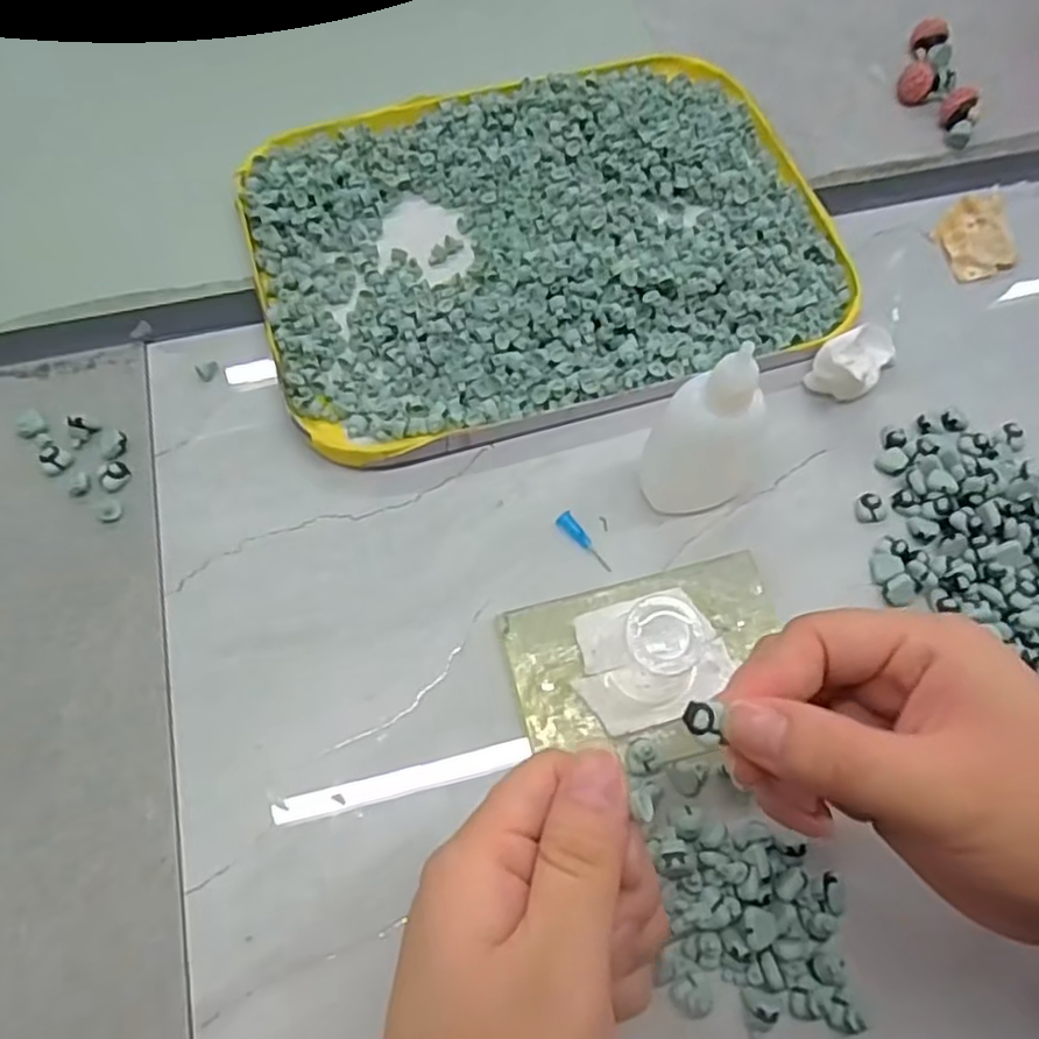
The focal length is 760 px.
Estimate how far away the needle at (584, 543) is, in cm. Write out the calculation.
Edge pixels: (563, 512), (608, 571)
Real size ≈ 3.1 cm
Size in pixels = sqrt((608 - 563)^2 + (571 - 512)^2) = 74 px
Distance from the camera = focal length * real size / size in pixels = 760 * 3.1 / 74 = 31.8 cm
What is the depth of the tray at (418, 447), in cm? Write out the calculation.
Edge pixels: (264, 334), (818, 196)
Real size ≈ 27.7 cm
Size in pixels = sqrt((818 - 264)^2 + (334 - 196)^2) = 571 px
Distance from the camera = focal length * real size / size in pixels = 760 * 27.7 / 571 = 36.9 cm
